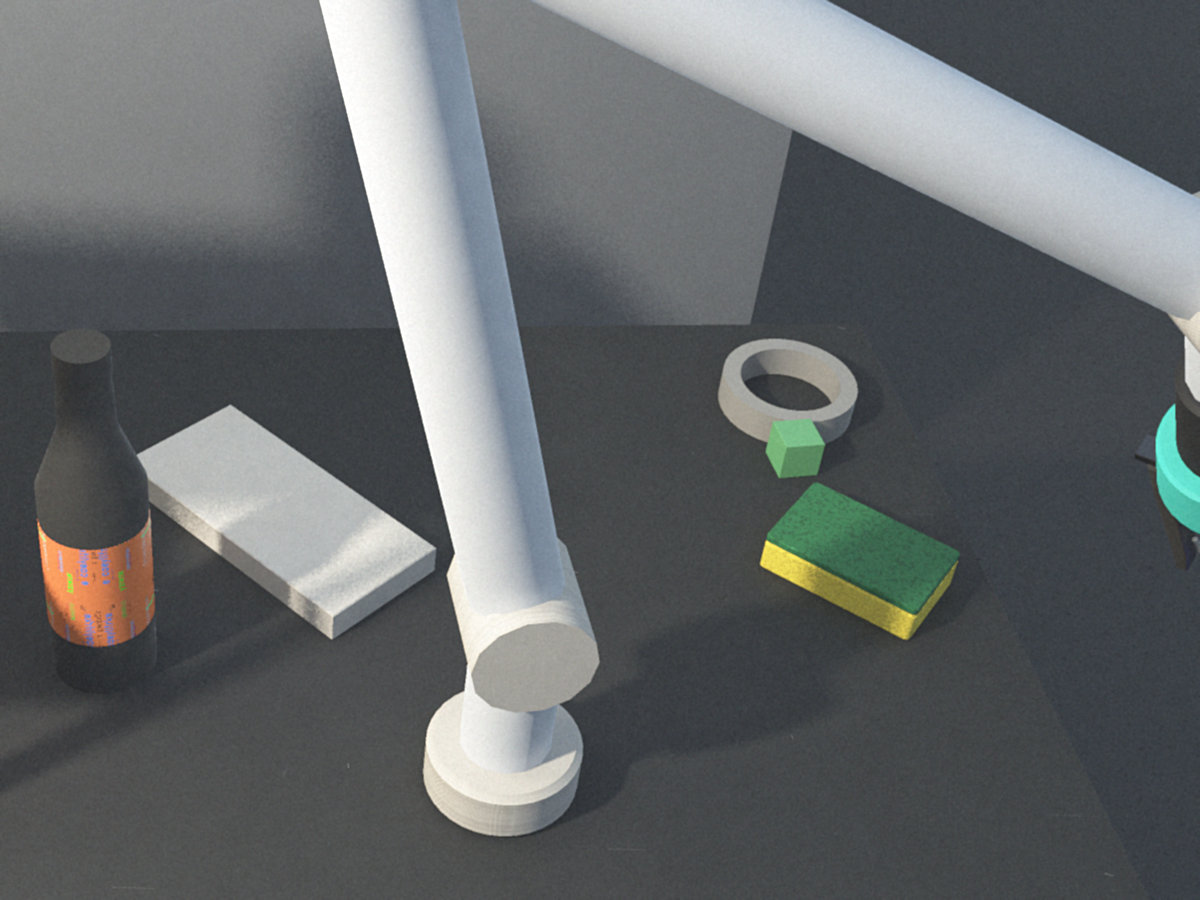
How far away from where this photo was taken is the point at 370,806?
98.6 cm

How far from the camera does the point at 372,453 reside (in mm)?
1222

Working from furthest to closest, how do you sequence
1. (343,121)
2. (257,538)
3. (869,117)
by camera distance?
(343,121), (257,538), (869,117)

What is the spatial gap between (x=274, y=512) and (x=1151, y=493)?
1.48 metres

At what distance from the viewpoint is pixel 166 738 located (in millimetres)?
1006

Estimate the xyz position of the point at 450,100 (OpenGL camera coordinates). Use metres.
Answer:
(-0.059, 0.139, -0.697)

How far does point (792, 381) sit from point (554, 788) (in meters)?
0.48

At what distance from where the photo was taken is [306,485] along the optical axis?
1.16 m

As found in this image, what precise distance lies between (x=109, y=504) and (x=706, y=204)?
83.1cm

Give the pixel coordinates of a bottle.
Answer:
(94, 528)

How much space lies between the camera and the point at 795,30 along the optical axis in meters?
0.69

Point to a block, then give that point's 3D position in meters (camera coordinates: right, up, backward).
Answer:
(795, 448), at (0.138, 0.001, -1.240)

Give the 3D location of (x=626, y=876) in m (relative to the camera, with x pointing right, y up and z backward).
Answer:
(0.015, -0.236, -0.971)

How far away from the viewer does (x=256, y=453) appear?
1.17 meters

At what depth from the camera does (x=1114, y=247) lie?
773 millimetres

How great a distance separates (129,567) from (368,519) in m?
0.20

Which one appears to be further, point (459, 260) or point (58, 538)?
point (58, 538)

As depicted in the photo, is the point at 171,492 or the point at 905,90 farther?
the point at 171,492

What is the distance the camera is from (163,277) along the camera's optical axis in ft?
5.19
